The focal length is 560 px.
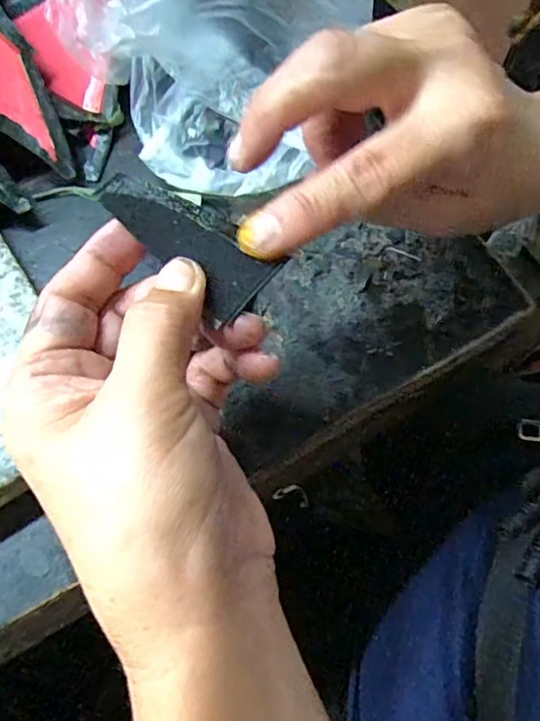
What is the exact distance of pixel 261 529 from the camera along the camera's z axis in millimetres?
176

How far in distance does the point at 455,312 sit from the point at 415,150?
4.31 inches

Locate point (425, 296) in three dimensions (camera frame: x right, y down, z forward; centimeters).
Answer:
(7.4, -3.1, 27.1)

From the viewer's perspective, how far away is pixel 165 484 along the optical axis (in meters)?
0.143

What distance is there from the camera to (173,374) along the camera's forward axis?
15.5 centimetres

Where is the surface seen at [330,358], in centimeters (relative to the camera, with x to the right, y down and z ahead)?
(2.7, -0.1, 25.6)

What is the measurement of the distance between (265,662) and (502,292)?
0.656ft

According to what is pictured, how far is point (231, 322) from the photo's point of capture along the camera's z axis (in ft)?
0.589

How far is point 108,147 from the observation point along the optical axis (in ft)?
1.006

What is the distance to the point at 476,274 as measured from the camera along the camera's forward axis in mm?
275

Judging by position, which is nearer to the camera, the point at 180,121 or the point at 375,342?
the point at 375,342

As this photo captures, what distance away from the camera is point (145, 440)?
145 mm

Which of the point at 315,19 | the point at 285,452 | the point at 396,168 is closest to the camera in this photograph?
the point at 396,168

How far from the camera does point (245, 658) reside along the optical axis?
0.151 meters

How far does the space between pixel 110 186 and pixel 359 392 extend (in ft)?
0.439

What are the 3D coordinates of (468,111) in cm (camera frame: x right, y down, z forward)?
(6.2, -7.8, 17.6)

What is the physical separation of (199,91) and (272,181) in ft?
0.190

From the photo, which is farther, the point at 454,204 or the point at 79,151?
the point at 79,151

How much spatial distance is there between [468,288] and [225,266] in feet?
0.463

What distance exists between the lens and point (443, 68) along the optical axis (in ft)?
0.588

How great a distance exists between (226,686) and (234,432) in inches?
4.31

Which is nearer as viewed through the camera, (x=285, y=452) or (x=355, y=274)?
(x=285, y=452)

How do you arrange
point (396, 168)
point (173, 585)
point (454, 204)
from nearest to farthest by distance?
point (173, 585) < point (396, 168) < point (454, 204)
